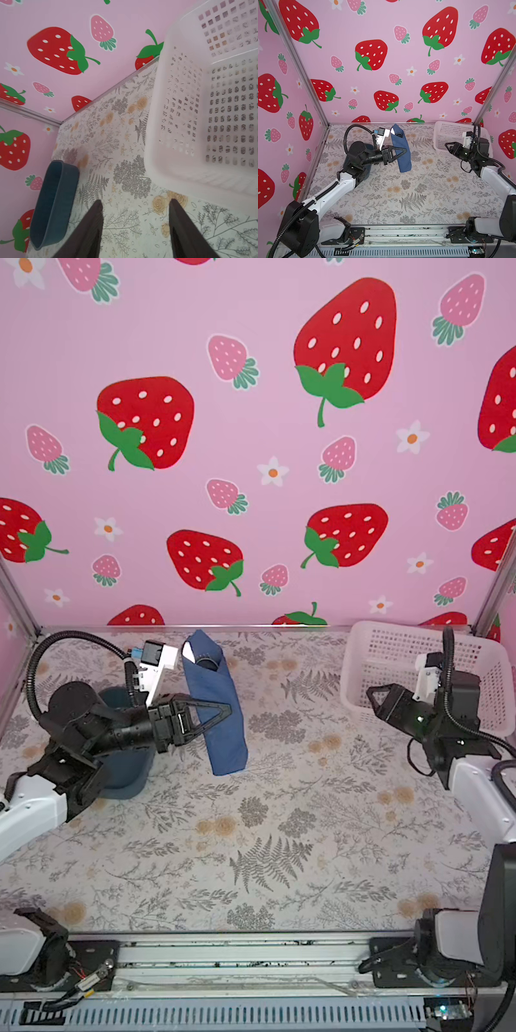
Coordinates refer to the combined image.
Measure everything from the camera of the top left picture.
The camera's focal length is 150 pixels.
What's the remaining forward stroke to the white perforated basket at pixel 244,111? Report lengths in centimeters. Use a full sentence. In the gripper's forward direction, the gap from the tips to the white perforated basket at pixel 244,111 measures 14.8 centimeters.
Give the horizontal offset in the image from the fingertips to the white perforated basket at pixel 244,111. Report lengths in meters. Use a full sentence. The left/right displacement of the white perforated basket at pixel 244,111 relative to the tool tip is 0.174 meters to the right.
